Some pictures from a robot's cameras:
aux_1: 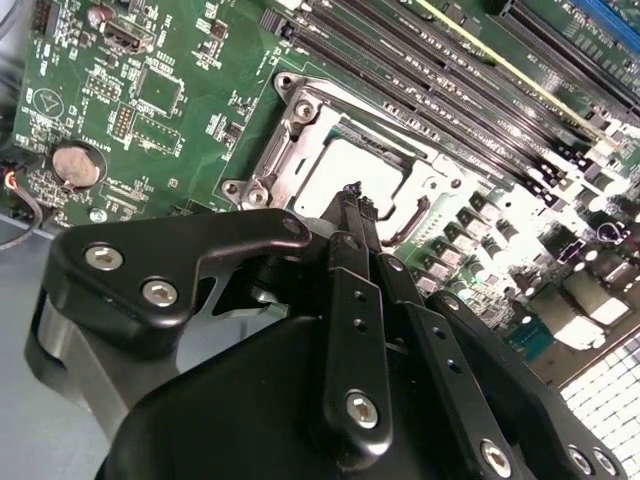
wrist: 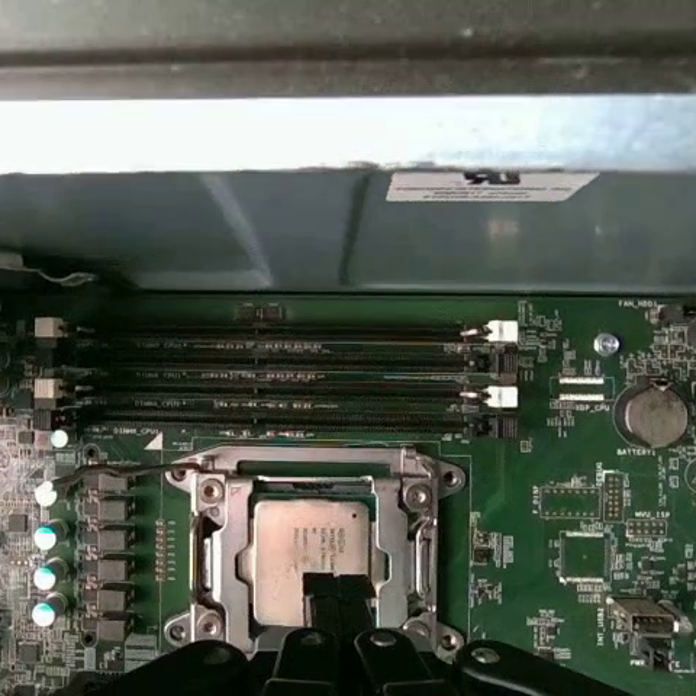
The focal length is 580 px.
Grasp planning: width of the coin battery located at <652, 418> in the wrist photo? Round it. 1 inch
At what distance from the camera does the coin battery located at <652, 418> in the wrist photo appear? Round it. 7 inches
